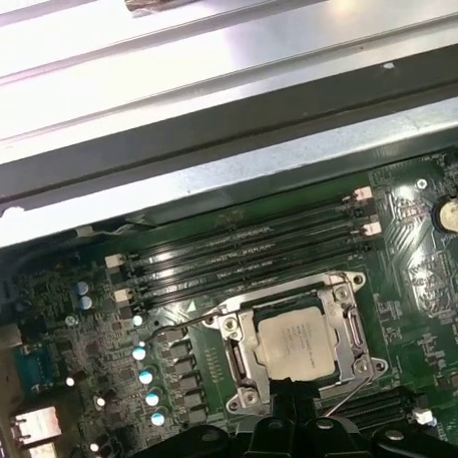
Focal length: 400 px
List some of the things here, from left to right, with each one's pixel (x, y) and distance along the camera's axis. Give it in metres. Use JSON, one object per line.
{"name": "blue silver capacitor", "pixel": [81, 288], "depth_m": 0.237}
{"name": "blue silver capacitor", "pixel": [85, 303], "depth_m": 0.237}
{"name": "blue silver capacitor", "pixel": [138, 353], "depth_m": 0.238}
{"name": "blue silver capacitor", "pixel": [145, 376], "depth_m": 0.237}
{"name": "blue silver capacitor", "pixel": [153, 397], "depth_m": 0.238}
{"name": "blue silver capacitor", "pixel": [157, 419], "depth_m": 0.241}
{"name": "black RAM slot", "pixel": [216, 270], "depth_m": 0.244}
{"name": "black RAM slot", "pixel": [280, 274], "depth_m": 0.244}
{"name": "metal CPU socket", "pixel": [310, 329], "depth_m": 0.239}

